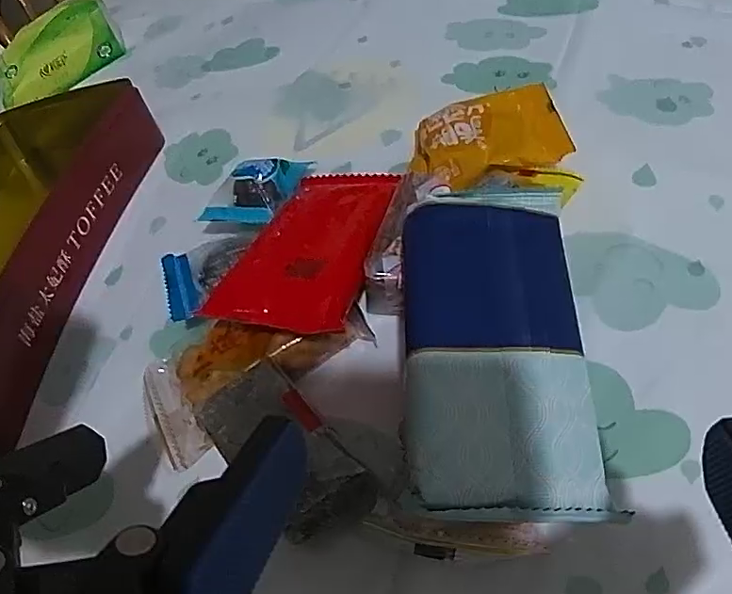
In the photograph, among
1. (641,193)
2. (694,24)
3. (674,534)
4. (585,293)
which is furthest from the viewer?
(694,24)

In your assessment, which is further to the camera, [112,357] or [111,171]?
[111,171]

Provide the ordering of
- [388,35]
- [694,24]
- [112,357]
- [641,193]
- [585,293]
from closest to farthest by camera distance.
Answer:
[585,293] < [641,193] < [112,357] < [694,24] < [388,35]

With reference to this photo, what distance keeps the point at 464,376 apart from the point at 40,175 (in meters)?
0.39

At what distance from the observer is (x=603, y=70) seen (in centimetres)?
29.6

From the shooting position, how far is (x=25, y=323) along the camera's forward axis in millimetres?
263

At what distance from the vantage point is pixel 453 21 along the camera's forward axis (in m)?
0.37

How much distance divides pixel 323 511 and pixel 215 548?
0.10 metres

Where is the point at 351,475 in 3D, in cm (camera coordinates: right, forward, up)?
(-0.6, 17.4, -5.5)

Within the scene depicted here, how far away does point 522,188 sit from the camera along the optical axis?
0.22 metres

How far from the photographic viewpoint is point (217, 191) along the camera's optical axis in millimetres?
292

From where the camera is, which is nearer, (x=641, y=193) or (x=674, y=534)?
(x=674, y=534)

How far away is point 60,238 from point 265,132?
13.7 cm

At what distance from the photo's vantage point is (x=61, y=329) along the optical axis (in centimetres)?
28.8

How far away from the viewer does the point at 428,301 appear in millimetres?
178

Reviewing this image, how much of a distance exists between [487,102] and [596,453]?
0.587ft

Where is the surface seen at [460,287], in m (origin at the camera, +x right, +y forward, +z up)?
(0.029, 0.178, 0.003)

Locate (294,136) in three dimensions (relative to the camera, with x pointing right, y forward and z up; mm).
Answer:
(-44, 328, 92)

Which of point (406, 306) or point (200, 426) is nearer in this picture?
point (406, 306)

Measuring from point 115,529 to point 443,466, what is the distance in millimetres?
152

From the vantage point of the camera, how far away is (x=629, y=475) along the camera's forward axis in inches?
6.71

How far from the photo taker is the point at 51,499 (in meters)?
0.14

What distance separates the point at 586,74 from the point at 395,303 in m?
0.18
